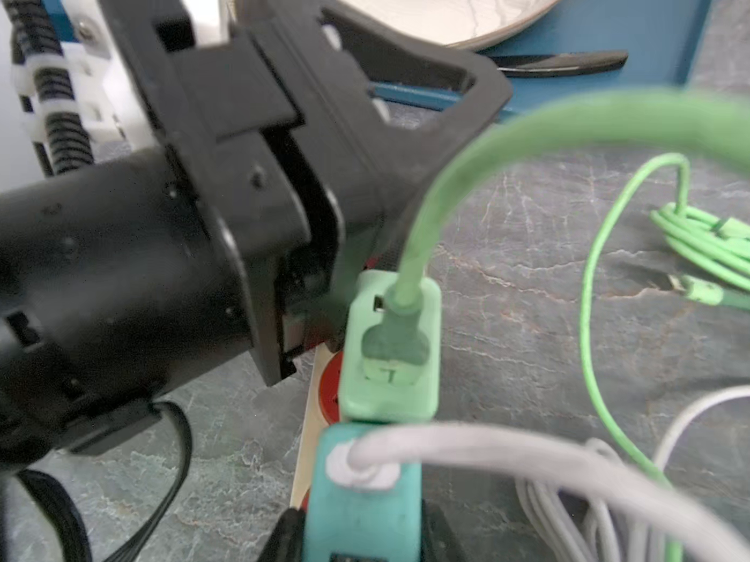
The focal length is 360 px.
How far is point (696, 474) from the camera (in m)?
0.135
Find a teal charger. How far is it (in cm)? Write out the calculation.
Location: (361, 532)
Edge pixels: (304, 530), (420, 537)
Apparent size = √((420 - 304)² + (537 - 530)²) = 116 px
Real size ≈ 2.4 cm
Depth = focal length × real size / apparent size = 360 × 2.4 / 116 = 7.4 cm
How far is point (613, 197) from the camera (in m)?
0.194
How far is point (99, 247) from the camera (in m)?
0.072
